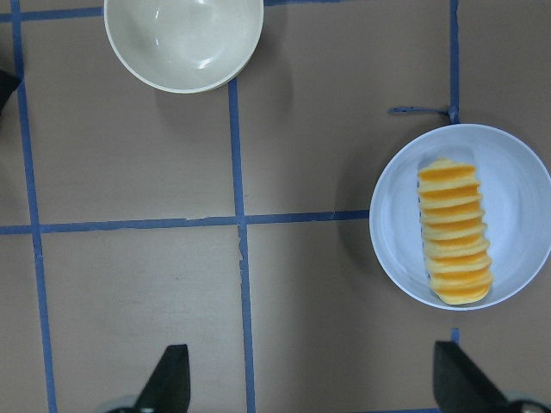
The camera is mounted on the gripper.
From the hand's current position, the bread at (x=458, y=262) is to the right.
